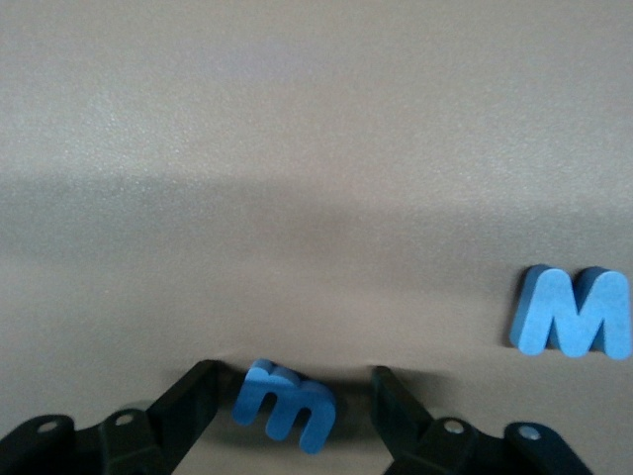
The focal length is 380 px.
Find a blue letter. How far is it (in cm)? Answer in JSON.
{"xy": [298, 395], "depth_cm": 13.8}
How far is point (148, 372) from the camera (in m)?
0.15
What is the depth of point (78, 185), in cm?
14.1
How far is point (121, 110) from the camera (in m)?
0.14
